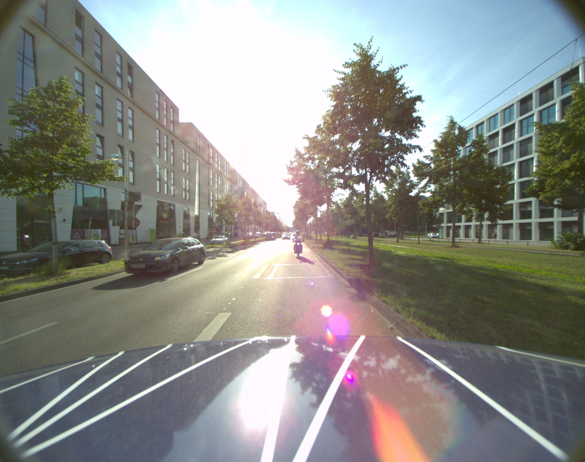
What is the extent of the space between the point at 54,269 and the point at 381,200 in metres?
36.8

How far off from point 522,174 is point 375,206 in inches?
958

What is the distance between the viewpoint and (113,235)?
24.8m

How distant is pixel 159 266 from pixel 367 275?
7.75 meters

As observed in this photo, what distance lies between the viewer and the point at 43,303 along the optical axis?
5.56 meters

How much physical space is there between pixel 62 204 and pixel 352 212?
145 feet

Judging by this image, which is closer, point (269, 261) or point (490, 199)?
point (269, 261)

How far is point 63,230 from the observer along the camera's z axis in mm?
19513

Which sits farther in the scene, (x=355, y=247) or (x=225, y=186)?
(x=225, y=186)

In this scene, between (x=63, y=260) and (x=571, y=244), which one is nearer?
(x=63, y=260)

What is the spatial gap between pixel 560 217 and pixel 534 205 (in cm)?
387

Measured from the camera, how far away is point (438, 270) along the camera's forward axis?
8.37m

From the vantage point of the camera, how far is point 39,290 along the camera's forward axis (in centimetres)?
625

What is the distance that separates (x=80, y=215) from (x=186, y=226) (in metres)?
20.5

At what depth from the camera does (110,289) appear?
686 centimetres

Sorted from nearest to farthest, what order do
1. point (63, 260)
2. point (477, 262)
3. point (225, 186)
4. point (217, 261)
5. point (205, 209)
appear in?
point (63, 260) < point (477, 262) < point (217, 261) < point (205, 209) < point (225, 186)

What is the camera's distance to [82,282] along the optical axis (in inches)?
287

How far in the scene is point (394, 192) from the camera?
27.3 meters

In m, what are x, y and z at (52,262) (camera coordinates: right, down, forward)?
(-10.86, 1.32, 9.23)

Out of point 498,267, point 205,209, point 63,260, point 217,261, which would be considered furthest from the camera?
point 205,209

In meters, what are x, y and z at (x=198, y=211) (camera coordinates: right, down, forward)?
(-21.82, -4.93, 46.95)

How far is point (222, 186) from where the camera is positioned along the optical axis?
204 ft

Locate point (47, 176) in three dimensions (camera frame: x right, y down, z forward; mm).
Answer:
(-8961, -2059, 7488)
